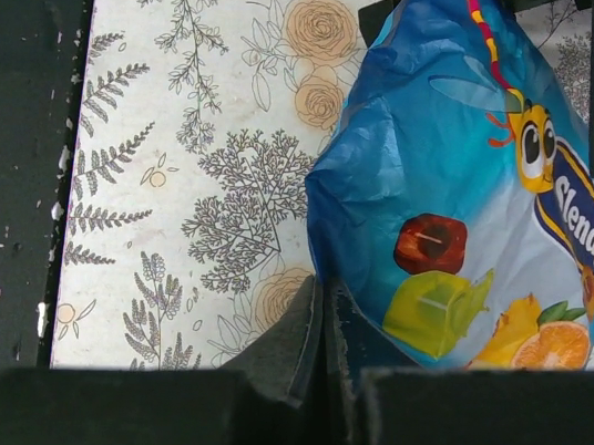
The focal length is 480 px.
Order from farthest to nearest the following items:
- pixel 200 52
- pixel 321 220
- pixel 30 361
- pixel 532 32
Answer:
1. pixel 532 32
2. pixel 200 52
3. pixel 30 361
4. pixel 321 220

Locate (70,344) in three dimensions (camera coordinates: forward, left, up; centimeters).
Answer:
(21.8, 10.0, -5.5)

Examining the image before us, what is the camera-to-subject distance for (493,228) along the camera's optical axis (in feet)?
0.49

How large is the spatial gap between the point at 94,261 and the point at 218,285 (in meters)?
0.06

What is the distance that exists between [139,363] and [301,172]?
0.12m

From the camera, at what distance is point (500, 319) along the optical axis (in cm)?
15.4

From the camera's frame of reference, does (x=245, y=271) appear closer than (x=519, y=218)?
No

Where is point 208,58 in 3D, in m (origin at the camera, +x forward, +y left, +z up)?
(0.244, 0.044, 0.083)

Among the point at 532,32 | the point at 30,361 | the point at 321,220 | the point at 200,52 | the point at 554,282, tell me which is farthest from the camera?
the point at 532,32

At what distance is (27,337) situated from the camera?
8.48 inches

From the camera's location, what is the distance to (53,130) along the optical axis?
0.23 m

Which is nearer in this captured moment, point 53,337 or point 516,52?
point 516,52

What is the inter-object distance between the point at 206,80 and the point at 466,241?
157mm

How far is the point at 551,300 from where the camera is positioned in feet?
0.53

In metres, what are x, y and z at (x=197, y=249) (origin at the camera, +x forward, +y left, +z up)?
(0.231, 0.047, -0.013)

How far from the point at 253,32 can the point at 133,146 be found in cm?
8.4

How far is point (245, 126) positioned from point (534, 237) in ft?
0.48

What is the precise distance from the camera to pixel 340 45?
0.26m

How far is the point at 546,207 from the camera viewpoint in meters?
0.16

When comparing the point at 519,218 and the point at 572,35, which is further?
the point at 572,35

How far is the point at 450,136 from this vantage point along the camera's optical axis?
146 mm

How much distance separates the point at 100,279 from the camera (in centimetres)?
22.3

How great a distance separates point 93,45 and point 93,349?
0.14 m
